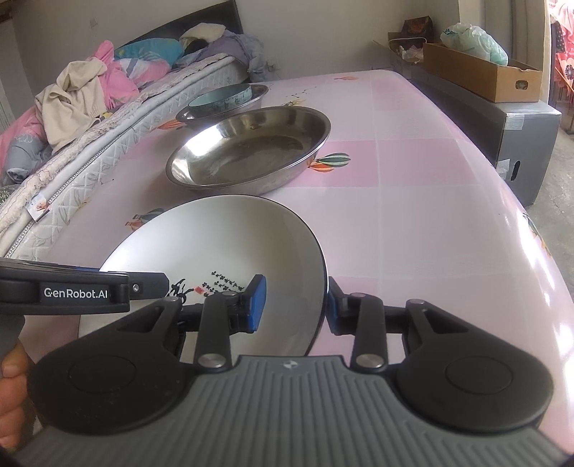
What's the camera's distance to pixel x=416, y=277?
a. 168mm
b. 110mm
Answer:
a. 168mm
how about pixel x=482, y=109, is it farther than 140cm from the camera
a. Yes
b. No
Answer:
b. No
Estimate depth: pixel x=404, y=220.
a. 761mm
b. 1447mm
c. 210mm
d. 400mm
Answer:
c. 210mm
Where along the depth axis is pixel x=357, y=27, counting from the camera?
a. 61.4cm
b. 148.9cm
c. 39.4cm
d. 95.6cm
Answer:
b. 148.9cm
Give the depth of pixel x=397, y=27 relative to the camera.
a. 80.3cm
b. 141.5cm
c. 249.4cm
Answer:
b. 141.5cm
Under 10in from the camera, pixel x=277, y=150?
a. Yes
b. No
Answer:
b. No
